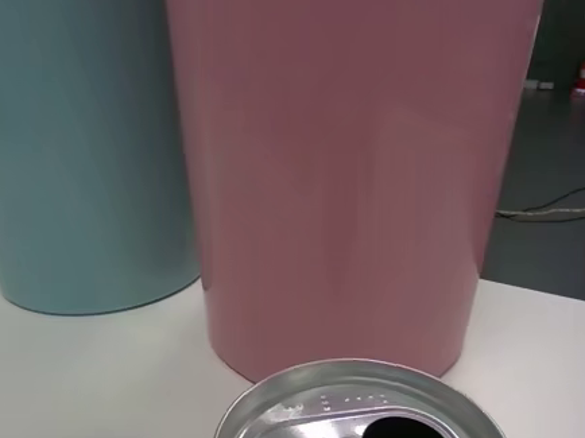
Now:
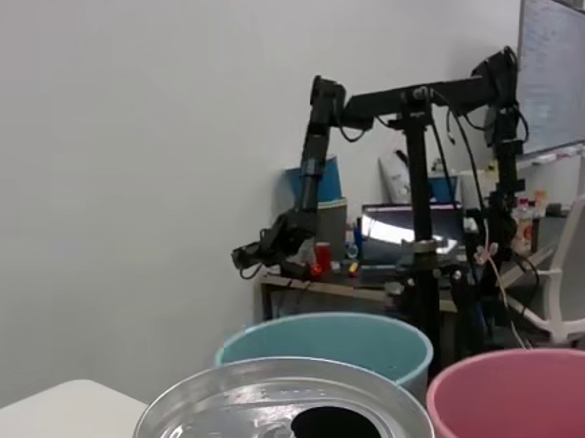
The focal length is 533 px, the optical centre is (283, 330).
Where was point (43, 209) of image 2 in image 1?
out of view
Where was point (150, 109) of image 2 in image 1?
out of view
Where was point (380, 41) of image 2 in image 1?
out of view
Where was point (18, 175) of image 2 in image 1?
out of view
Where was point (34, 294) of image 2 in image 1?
out of view
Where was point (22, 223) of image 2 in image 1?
out of view
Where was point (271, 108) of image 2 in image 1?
out of view
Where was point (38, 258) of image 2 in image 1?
out of view
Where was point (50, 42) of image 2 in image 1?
out of view
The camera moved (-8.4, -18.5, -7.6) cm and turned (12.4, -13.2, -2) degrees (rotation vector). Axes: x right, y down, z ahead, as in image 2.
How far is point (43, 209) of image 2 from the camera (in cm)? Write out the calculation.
Match in image 1: out of view, so can't triangulate
Estimated depth ≈ 134.0 cm
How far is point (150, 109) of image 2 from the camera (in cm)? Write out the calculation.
Match in image 1: out of view, so can't triangulate
Estimated depth ≈ 152.6 cm
